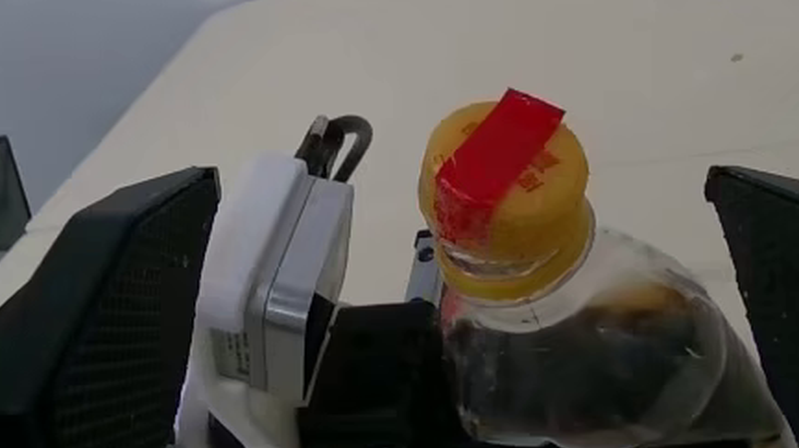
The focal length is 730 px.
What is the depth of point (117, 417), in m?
0.068
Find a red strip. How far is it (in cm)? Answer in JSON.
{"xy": [489, 161], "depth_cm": 11.5}
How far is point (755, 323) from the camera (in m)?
0.092
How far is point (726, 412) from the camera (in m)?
0.144
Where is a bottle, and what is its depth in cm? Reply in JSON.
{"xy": [587, 345], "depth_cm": 13.1}
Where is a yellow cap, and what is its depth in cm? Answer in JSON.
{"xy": [541, 220], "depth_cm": 11.2}
